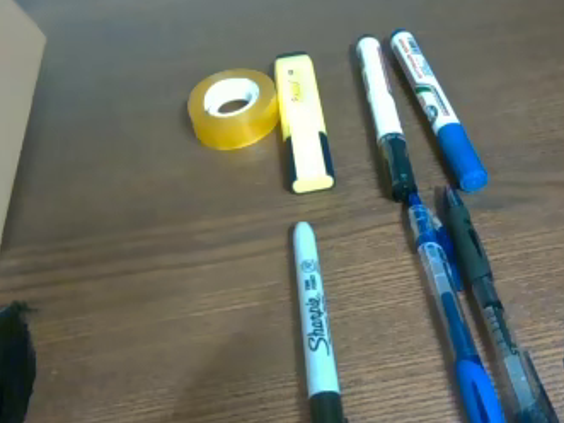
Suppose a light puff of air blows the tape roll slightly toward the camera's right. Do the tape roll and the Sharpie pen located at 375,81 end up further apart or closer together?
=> Closer together.
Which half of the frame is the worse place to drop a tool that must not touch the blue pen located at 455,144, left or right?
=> Right.
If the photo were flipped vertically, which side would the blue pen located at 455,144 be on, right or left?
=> Right.
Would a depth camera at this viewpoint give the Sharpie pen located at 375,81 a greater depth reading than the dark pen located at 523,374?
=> Yes.
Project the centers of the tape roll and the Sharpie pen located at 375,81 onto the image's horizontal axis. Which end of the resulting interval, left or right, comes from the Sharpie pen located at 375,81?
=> Right.
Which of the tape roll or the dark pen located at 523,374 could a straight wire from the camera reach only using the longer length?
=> The tape roll.
